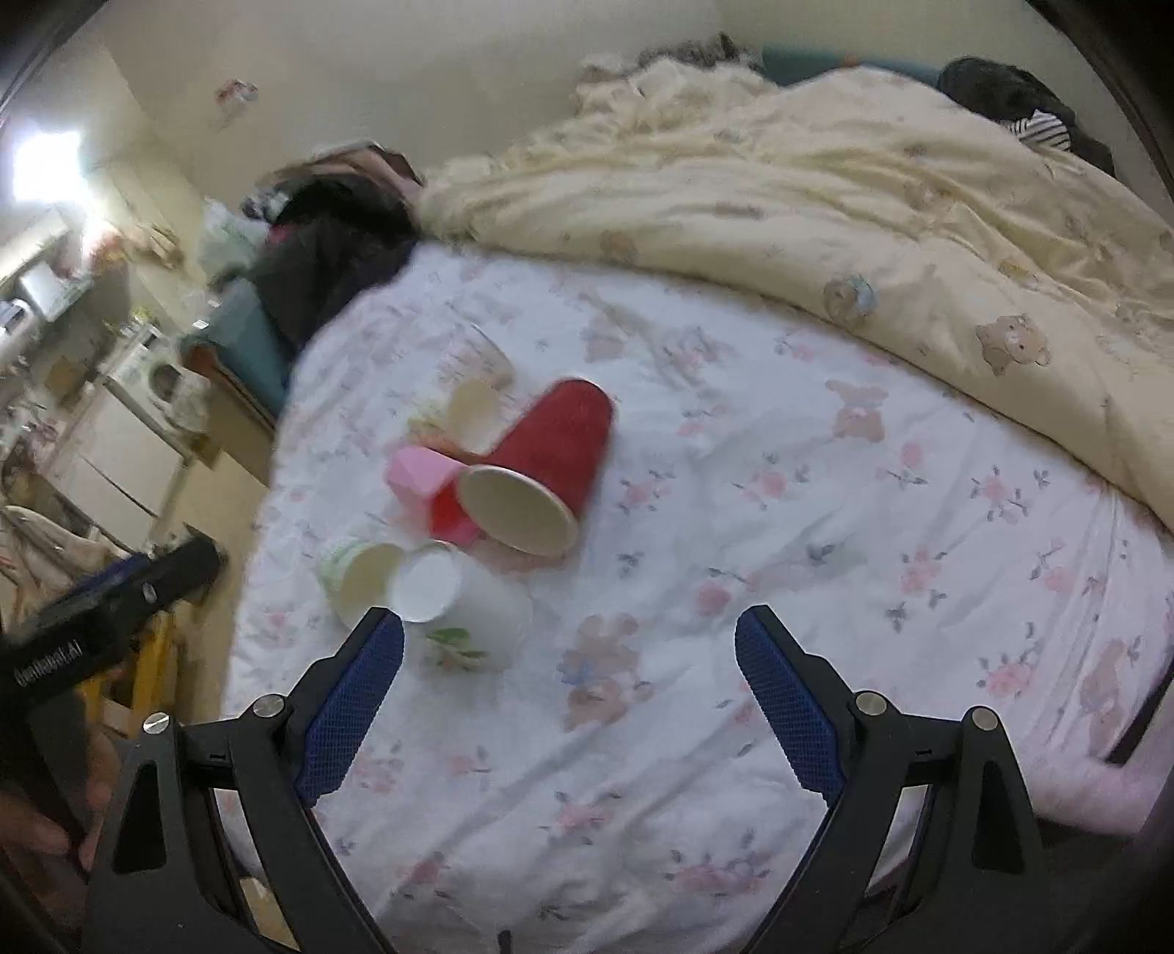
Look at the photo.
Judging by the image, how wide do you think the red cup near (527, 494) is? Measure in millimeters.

72 millimeters

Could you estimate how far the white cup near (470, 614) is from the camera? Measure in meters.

0.247 meters

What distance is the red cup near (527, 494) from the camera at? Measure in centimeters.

27.8 centimeters

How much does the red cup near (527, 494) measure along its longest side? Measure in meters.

0.128 meters

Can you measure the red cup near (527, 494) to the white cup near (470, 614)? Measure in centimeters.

8.1 centimeters

